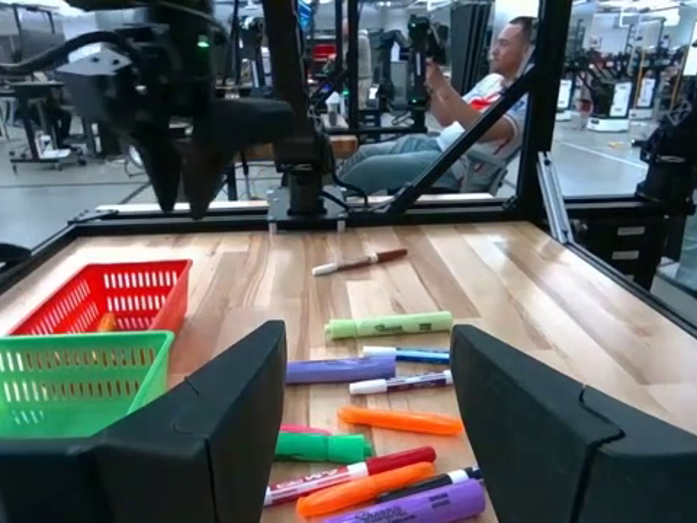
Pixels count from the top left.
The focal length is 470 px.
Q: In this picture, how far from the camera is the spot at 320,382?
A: ~0.388 meters
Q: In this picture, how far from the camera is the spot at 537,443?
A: ~0.072 meters
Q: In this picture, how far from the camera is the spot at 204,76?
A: ~0.343 meters
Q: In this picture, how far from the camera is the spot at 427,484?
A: ~0.279 meters
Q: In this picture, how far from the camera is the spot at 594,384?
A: ~0.385 meters
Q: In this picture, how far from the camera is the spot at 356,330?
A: ~0.447 meters
